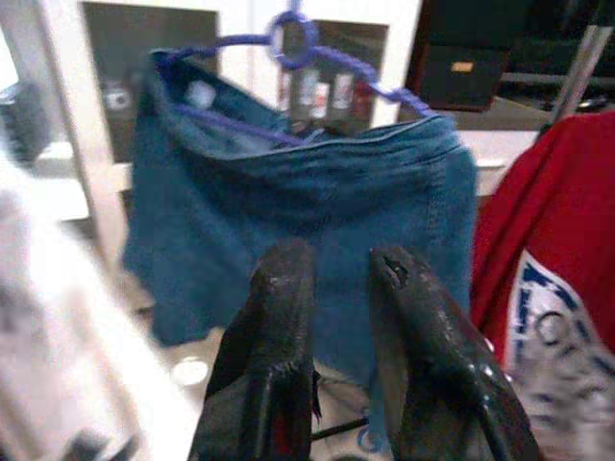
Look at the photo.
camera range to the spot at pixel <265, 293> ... 0.071 meters
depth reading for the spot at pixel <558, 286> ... 0.400 meters
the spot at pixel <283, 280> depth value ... 0.074 meters
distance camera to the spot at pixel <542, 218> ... 0.409 meters
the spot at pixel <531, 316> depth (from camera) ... 0.428 meters
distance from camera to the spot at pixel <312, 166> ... 0.260 meters
